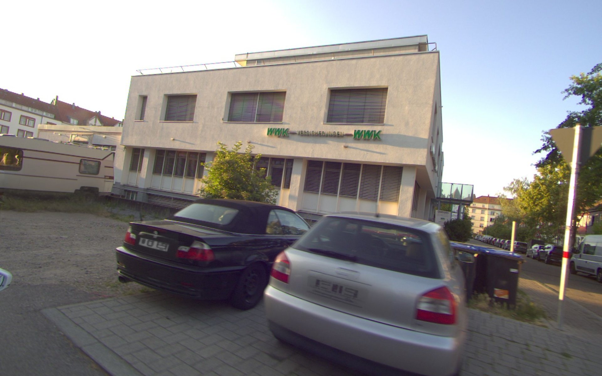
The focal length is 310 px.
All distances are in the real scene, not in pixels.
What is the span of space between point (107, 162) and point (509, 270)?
55.2ft

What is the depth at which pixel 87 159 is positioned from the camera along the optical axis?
14.6 m

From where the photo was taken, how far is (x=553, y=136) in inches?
210

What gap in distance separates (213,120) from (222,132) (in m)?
1.02

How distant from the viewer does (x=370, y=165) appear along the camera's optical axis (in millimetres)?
14790

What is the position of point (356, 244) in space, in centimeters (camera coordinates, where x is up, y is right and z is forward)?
(-47, 55, 318)

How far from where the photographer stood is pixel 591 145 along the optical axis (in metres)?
4.97

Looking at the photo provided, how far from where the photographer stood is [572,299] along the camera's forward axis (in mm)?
8736

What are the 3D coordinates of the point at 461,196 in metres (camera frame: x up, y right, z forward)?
(-0.04, 13.46, 26.17)

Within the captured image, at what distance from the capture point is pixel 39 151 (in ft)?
42.1

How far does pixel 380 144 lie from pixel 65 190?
12.8 m

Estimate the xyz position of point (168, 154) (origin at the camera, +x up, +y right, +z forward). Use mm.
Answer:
(2731, -9046, 20841)

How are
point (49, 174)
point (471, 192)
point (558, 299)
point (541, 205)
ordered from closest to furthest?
point (558, 299), point (49, 174), point (471, 192), point (541, 205)

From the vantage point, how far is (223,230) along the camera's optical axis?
12.8 ft

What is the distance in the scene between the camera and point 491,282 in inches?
234

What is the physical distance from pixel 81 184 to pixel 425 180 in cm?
1644

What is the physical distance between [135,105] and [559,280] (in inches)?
1017

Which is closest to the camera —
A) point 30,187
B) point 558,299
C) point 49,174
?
point 558,299

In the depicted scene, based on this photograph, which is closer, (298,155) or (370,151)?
(370,151)

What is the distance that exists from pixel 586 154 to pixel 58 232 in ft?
37.7

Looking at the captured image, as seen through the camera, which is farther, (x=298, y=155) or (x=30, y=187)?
(x=298, y=155)

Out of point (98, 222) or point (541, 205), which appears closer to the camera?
point (98, 222)

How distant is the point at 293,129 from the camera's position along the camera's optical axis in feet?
51.9
